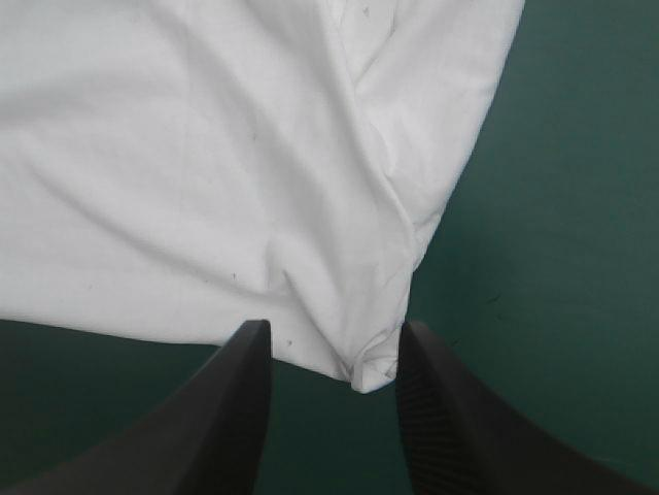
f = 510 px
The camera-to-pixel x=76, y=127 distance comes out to 12.0in.
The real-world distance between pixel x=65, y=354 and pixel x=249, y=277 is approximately 5.2in.
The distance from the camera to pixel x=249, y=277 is 11.3in.
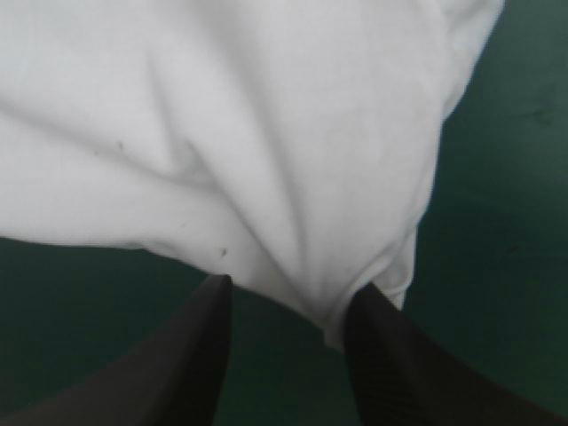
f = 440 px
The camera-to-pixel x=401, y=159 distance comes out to 4.9in.
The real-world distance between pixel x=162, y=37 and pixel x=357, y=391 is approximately 4.7in.
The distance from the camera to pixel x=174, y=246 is 6.5in.
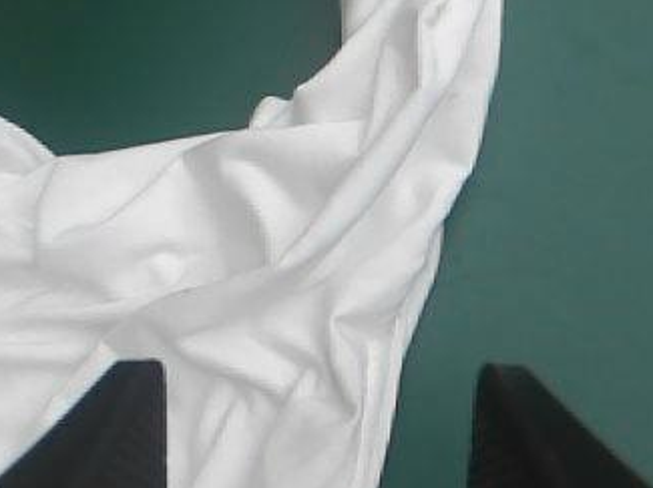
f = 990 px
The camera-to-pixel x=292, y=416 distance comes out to 13.8in.
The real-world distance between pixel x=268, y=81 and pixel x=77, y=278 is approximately 4.3in.
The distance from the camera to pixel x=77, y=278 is 15.3in.
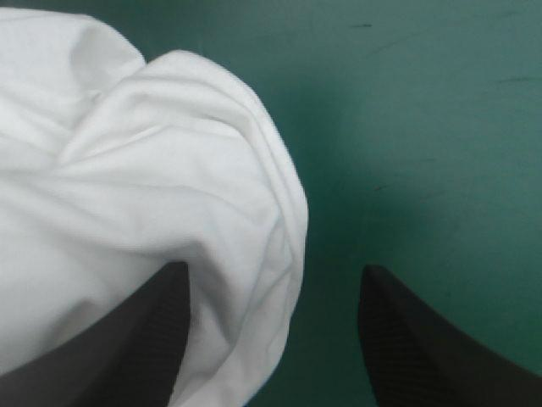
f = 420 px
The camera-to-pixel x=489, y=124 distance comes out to 5.4in.
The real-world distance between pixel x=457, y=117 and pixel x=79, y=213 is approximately 4.7in.
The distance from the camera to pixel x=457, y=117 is 5.4in.
